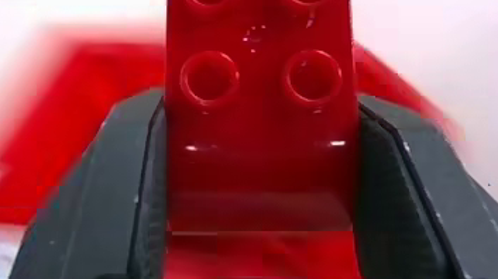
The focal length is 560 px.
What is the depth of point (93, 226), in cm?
6.2
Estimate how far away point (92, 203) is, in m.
0.065
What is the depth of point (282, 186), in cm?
8.5
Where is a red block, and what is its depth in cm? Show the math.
Position in the image: (260, 86)
Endpoints: (166, 74), (352, 71)
Span in the image = √((352 - 166)² + (74 - 71)²) = 186 px
Actual span ≈ 2.9 cm
Depth = focal length × actual span / span in the image = 560 × 2.9 / 186 = 8.7 cm
